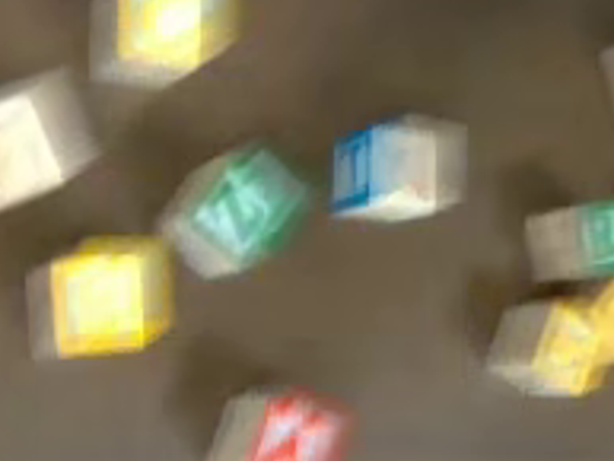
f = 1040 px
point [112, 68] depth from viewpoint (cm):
37.9
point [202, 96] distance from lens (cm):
39.6
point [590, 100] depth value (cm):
49.6
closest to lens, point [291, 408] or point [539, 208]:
point [291, 408]
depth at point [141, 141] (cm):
38.1
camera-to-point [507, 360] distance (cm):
44.9
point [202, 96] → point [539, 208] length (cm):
16.8
